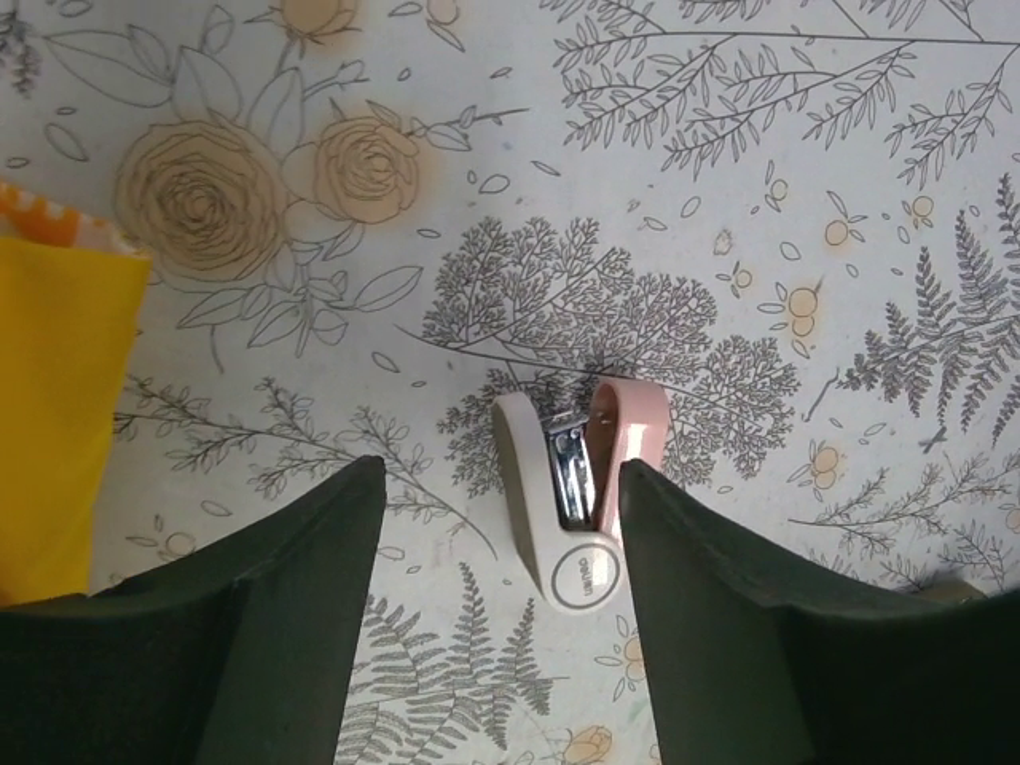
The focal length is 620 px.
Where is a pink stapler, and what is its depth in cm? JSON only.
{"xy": [561, 461], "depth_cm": 17.0}
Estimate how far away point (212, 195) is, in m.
0.152
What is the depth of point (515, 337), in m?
0.181
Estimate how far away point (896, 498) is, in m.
0.235
